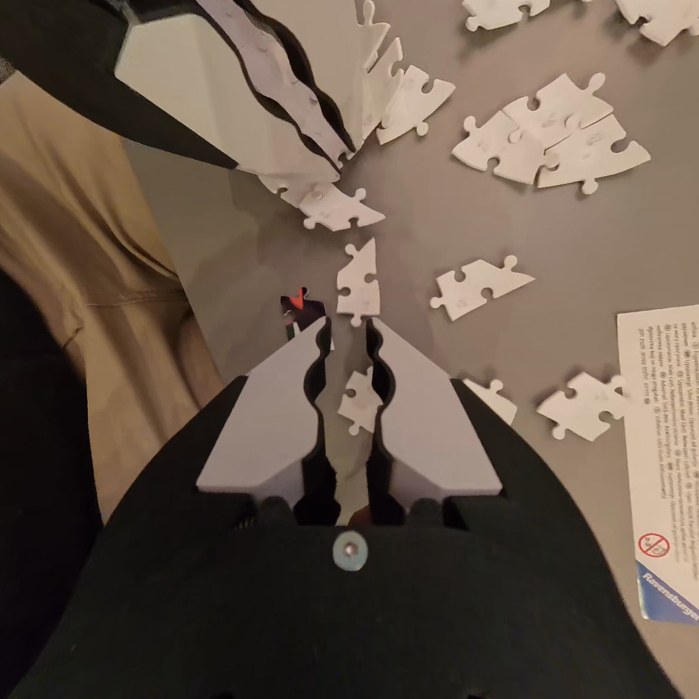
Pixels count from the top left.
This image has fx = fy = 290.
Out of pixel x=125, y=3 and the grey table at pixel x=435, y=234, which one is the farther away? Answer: The grey table at pixel x=435, y=234.
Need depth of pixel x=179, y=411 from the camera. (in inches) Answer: ~8.0 inches.
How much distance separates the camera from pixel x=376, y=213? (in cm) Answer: ~15.3 centimetres.
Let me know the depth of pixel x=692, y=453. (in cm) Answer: ~13.4 centimetres.
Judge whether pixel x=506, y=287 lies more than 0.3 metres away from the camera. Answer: Nope.
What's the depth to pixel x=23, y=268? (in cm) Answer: ~20.3 centimetres.
